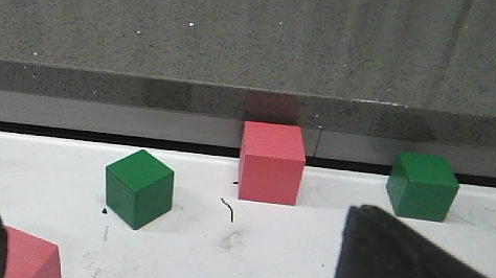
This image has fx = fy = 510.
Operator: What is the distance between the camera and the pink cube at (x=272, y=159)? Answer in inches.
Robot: The depth is 19.8 in.
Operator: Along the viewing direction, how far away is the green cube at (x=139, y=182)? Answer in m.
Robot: 0.477 m.
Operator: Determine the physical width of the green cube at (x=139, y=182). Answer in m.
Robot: It's about 0.072 m across.
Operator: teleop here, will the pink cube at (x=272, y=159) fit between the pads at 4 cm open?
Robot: No.
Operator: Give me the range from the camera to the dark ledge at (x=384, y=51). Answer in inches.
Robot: I'd say 25.3 in.
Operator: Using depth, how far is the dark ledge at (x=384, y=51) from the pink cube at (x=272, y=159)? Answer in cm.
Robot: Somewhere around 24.5 cm.
